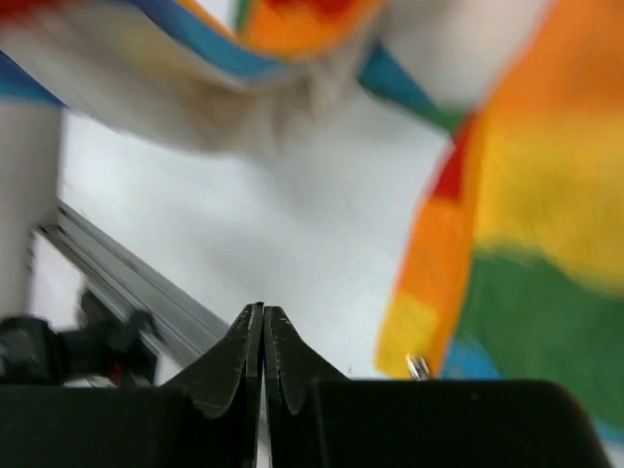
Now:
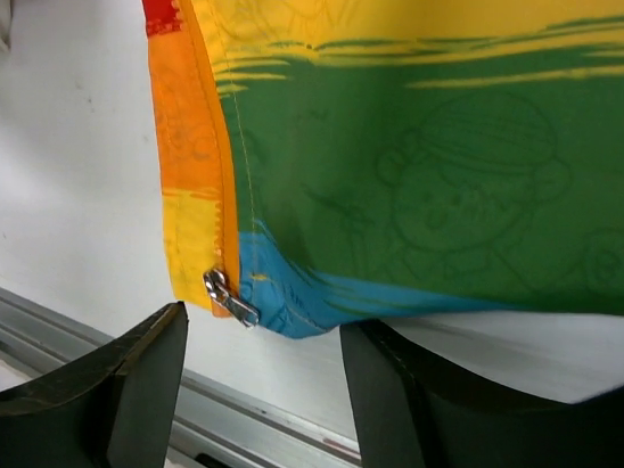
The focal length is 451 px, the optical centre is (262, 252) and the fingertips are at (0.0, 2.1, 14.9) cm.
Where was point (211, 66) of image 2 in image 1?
[474, 238]
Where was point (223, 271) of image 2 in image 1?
[427, 361]
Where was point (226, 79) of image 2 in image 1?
[485, 250]
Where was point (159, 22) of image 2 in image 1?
[447, 191]
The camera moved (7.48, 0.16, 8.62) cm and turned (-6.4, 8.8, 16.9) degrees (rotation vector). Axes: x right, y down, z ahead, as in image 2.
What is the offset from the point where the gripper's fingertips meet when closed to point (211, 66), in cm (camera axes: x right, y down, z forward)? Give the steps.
Same point in image 1: (474, 238)
Lens distortion: small
Without the rotation = (474, 238) rotated by (6.4, -8.8, -16.9) degrees = (378, 141)
Parallax in x = 378 - 211 = 167 px
Pixels from centre = 378 - 262 = 116 px
Depth = (focal length * move right - pixels from centre * move ahead) / parallax = (451 * 7.48 - 116 * 8.62) / 167 = (3373.48 - 999.92) / 167 = 2373.56 / 167 = 14.2 cm
Right of the camera = (x - centre x) * depth / focal length = (211 - 262) * 14.2 / 451 = -1.6 cm
Down from the camera = (y - centre y) * depth / focal length = (66 - 252) * 14.2 / 451 = -5.9 cm
From the fingertips = (right, down, depth) - fingertips = (-1.6, -5.9, 14.2) - (0.0, 2.1, 14.9) = (-1.6, -8.0, -0.7) cm
Between the fingers? no
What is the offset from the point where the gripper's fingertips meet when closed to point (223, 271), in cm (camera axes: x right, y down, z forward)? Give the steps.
Same point in image 1: (427, 361)
Lens distortion: small
Without the rotation = (427, 361) rotated by (6.4, -8.8, -16.9) degrees = (367, 266)
Parallax in x = 367 - 223 = 144 px
Pixels from centre = 367 - 262 = 105 px
Depth = (focal length * move right - pixels from centre * move ahead) / parallax = (451 * 7.48 - 105 * 8.62) / 144 = (3373.48 - 905.1) / 144 = 2468.38 / 144 = 17.1 cm
Right of the camera = (x - centre x) * depth / focal length = (223 - 262) * 17.1 / 451 = -1.5 cm
Down from the camera = (y - centre y) * depth / focal length = (271 - 252) * 17.1 / 451 = 0.7 cm
From the fingertips = (right, down, depth) - fingertips = (-1.5, 0.7, 17.1) - (0.0, 2.1, 14.9) = (-1.5, -1.4, 2.2) cm
Between the fingers? no
